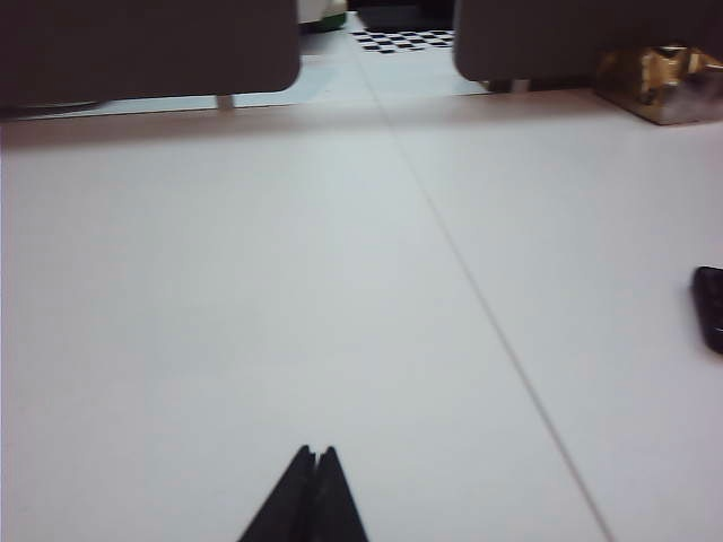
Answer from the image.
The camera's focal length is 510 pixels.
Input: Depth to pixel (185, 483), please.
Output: Estimated at 9.2 inches.
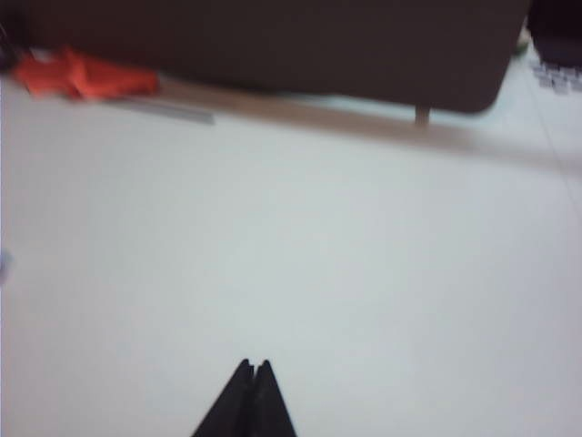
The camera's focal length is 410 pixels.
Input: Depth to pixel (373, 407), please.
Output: Estimated at 11.3 inches.
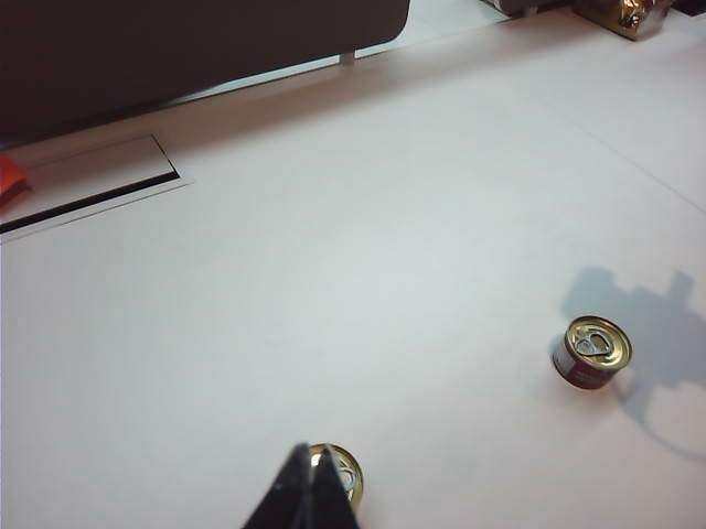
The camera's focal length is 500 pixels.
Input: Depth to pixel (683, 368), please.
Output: Estimated at 18.3 inches.
